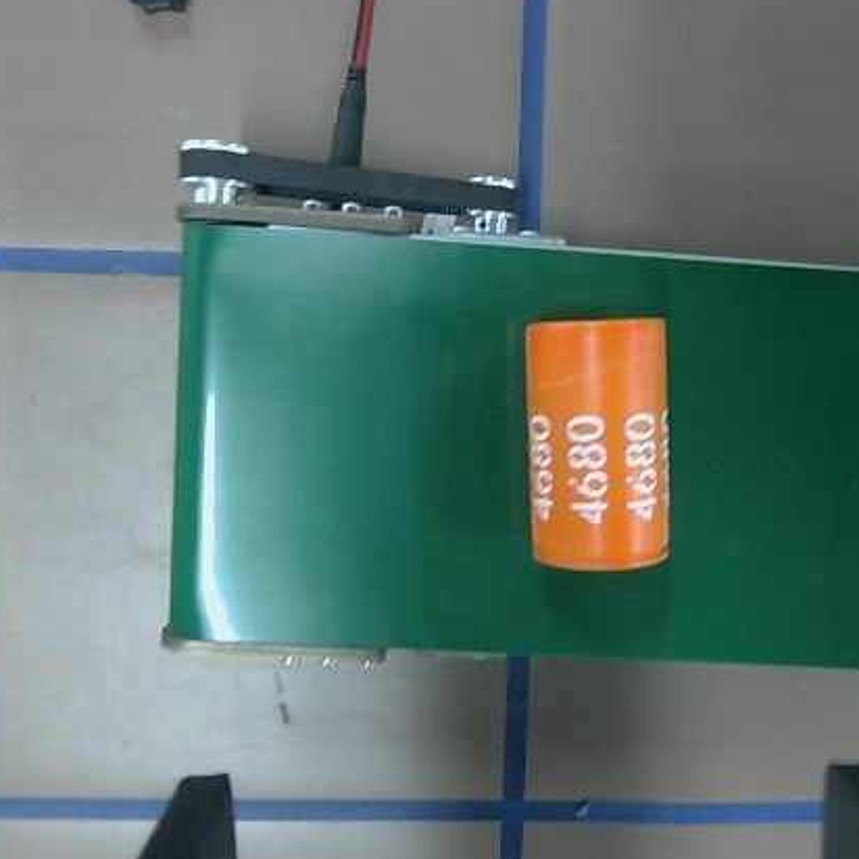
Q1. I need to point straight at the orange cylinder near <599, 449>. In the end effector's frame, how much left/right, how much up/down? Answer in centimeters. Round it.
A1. 4 centimeters to the right; 4 centimeters up

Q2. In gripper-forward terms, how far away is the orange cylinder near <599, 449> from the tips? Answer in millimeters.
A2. approx. 157 millimeters

